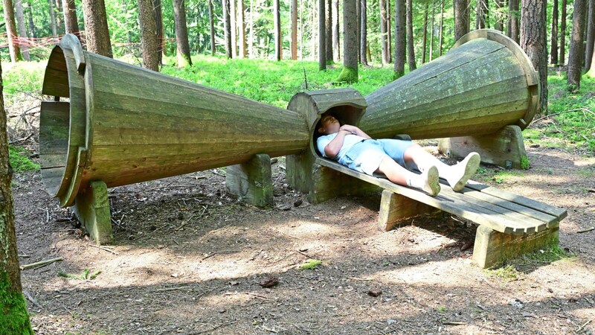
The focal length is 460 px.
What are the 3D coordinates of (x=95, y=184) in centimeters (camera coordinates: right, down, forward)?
(-178, 15, 406)

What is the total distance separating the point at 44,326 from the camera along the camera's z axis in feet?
9.28

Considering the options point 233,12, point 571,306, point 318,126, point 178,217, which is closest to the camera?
point 571,306

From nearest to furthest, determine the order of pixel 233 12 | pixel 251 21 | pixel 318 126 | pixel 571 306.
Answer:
pixel 571 306 → pixel 318 126 → pixel 233 12 → pixel 251 21

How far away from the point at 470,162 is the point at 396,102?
214 centimetres

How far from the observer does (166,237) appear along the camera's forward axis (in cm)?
438

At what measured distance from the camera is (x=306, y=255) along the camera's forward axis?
404cm

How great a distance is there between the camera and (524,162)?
667cm

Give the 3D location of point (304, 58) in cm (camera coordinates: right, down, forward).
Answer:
(75, -1164, 4906)

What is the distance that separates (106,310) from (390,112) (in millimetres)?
4202

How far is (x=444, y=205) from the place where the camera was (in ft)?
12.8

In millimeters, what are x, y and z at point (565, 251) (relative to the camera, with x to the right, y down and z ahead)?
(2328, 733, 3986)

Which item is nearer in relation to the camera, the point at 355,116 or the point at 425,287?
the point at 425,287

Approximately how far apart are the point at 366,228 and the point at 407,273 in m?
1.03

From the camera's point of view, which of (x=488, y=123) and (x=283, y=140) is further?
(x=488, y=123)

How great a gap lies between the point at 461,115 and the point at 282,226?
10.6ft

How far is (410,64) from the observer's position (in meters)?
18.0

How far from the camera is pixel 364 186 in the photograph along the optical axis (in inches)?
221

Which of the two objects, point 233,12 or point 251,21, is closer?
point 233,12

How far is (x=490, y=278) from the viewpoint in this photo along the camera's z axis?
3543 millimetres

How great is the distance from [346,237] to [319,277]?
35.5 inches

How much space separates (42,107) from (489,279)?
15.3 ft

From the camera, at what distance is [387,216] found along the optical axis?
445cm
